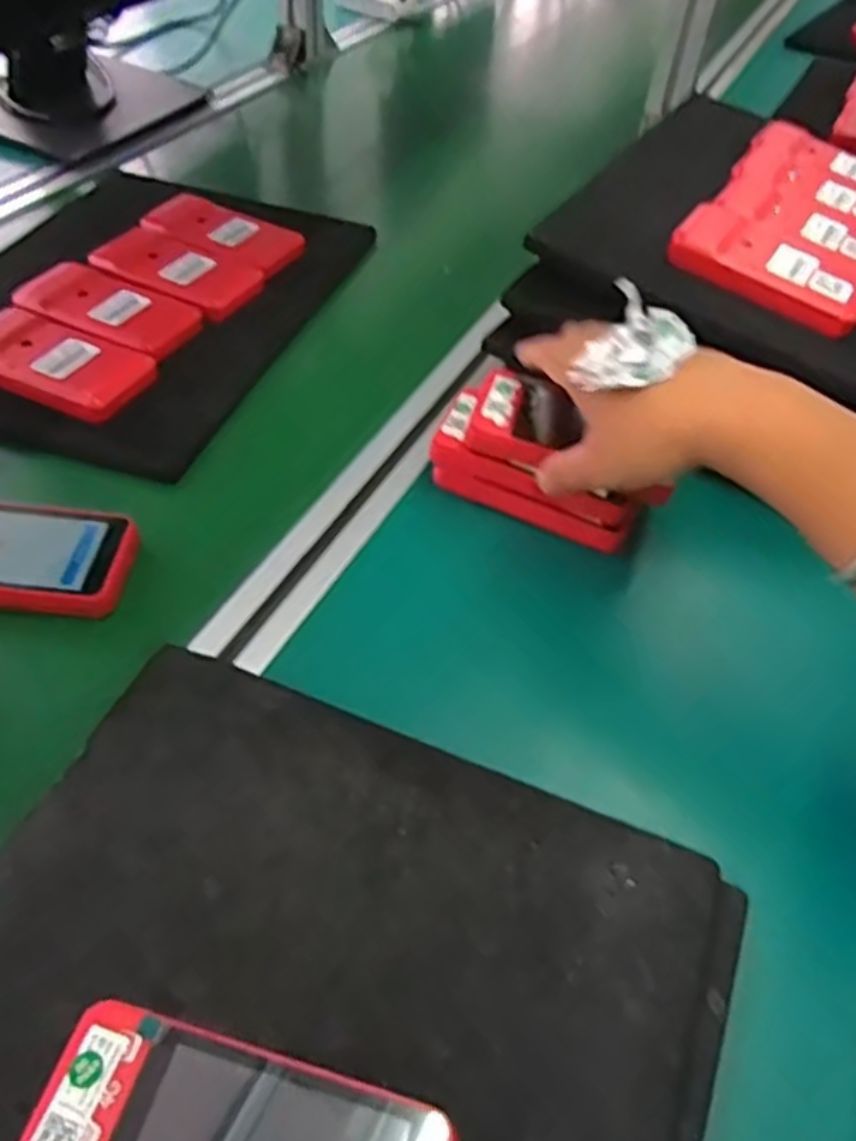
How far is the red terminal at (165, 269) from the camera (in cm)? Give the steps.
Endpoints: (110, 240), (247, 303)
Actual size: about 11.4 cm
Size in pixels = sqrt((247 - 110)^2 + (303 - 240)^2) = 151 px
Focal length: about 850 px
Depth = focal length * actual size / size in pixels = 850 * 11.4 / 151 = 64.2 cm
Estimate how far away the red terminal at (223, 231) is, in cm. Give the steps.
Endpoints: (161, 203), (294, 261)
Actual size: about 11.6 cm
Size in pixels = sqrt((294 - 161)^2 + (261 - 203)^2) = 145 px
Depth = focal length * actual size / size in pixels = 850 * 11.6 / 145 = 68.0 cm
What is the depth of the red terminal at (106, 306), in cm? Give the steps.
Endpoints: (32, 279), (190, 339)
Actual size: about 11.9 cm
Size in pixels = sqrt((190 - 32)^2 + (339 - 279)^2) = 169 px
Depth = focal length * actual size / size in pixels = 850 * 11.9 / 169 = 59.9 cm
